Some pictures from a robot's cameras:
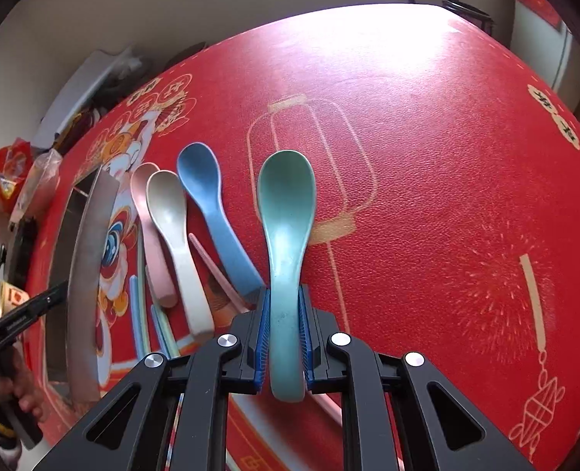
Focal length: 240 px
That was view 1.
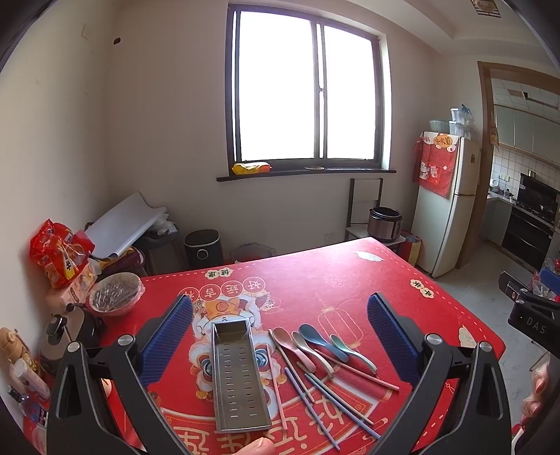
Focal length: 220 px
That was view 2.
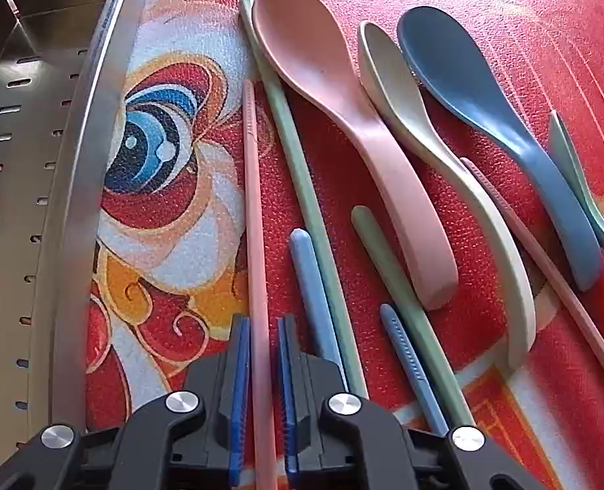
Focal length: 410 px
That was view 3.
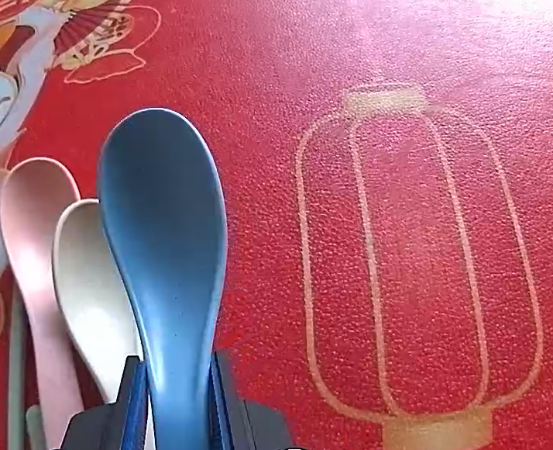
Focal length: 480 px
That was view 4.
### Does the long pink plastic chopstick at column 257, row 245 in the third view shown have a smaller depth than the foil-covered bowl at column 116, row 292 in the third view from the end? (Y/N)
Y

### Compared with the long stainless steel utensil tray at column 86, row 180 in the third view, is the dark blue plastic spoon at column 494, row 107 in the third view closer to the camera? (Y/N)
N

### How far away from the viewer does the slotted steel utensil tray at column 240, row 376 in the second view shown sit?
38.3 cm

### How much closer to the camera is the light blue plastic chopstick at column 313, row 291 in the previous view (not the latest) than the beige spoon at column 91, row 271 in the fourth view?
3.2 cm

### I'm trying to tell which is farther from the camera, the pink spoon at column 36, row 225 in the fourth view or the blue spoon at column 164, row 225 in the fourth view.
the pink spoon

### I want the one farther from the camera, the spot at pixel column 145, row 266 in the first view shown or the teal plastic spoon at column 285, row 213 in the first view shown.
the spot at pixel column 145, row 266 in the first view shown

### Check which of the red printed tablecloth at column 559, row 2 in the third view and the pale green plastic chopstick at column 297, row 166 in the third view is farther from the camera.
the red printed tablecloth

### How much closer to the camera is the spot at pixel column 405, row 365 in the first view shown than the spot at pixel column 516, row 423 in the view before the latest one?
6.9 cm

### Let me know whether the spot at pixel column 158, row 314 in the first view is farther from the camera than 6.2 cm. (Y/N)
Y

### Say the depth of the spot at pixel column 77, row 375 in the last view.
14.6 cm

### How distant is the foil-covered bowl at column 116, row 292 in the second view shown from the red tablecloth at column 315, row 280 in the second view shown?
64.7 cm

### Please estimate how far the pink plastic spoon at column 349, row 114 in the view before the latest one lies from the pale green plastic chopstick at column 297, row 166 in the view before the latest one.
2.7 cm

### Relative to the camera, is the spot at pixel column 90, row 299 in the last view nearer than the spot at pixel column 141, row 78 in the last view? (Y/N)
Y

